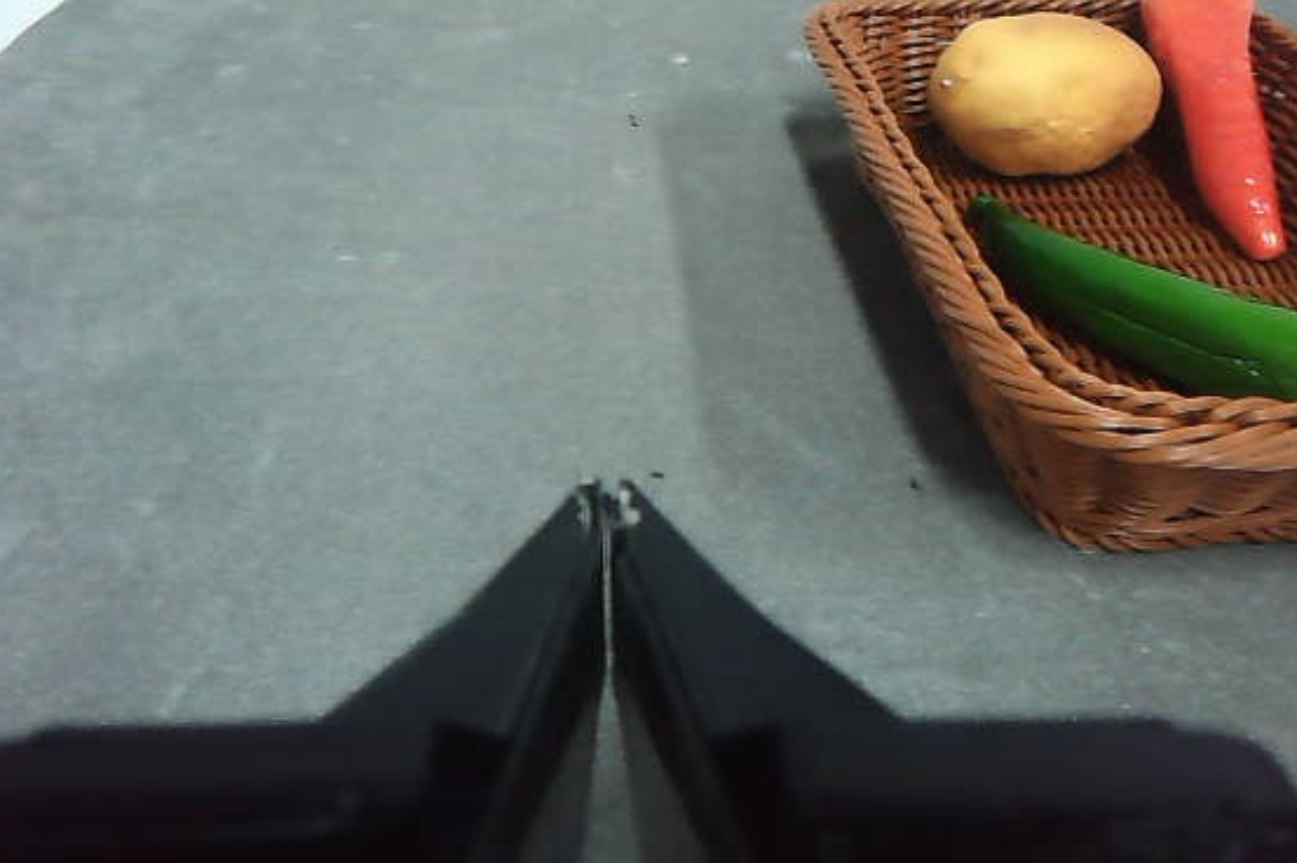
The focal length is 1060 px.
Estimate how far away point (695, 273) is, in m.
0.39
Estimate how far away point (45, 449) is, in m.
0.31
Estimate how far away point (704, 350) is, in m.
0.35
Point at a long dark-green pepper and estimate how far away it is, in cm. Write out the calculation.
Position in the image: (1164, 308)
Endpoints: (1132, 361), (1165, 271)
Span in pixels = sqrt((1165 - 1132)^2 + (361 - 271)^2) = 96 px
True span ≈ 2.8 cm
Depth = focal length * true span / span in pixels = 1060 * 2.8 / 96 = 30.9 cm
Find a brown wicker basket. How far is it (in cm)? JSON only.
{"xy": [1012, 357], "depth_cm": 25.3}
